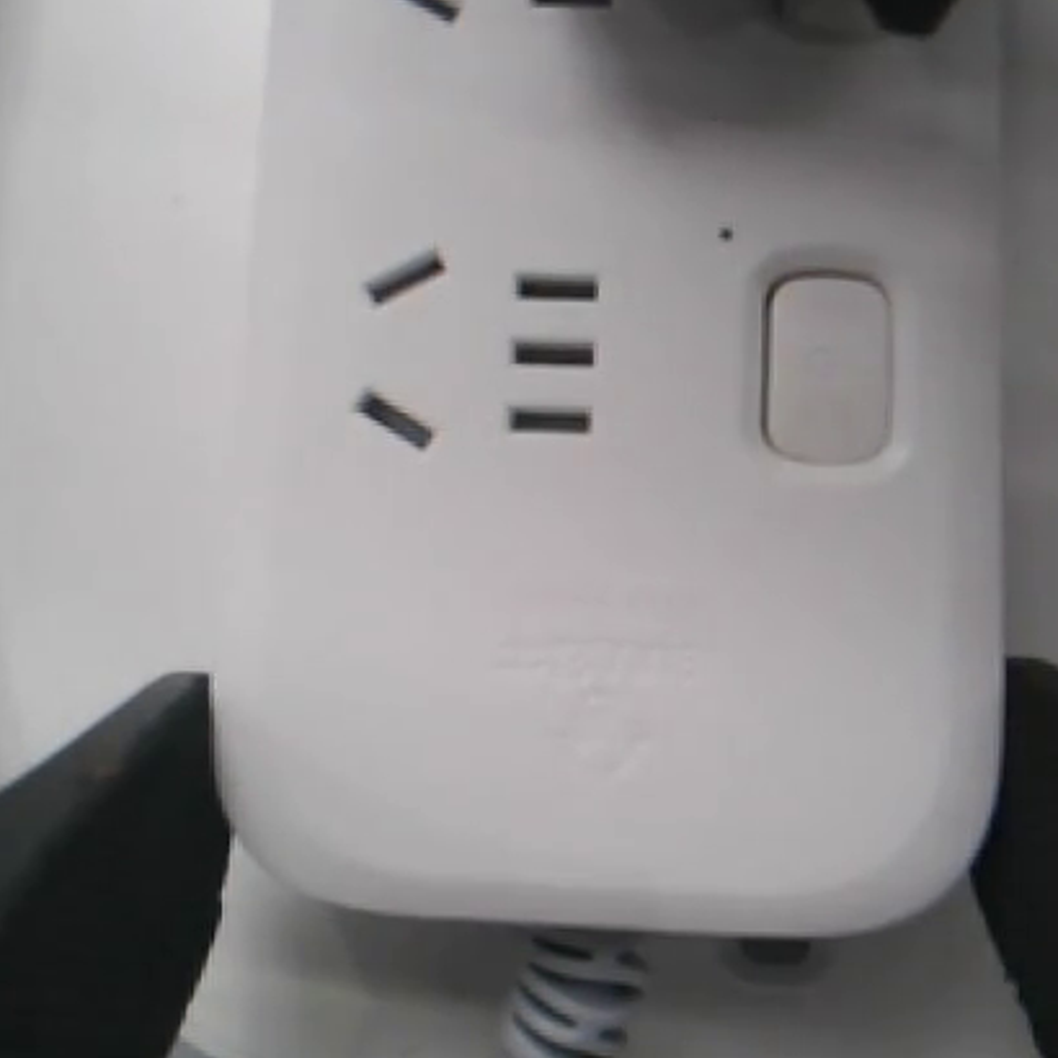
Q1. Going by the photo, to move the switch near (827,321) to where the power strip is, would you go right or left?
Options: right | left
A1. left

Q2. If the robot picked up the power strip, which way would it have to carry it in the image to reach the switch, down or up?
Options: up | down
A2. up

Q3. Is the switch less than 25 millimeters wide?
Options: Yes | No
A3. Yes

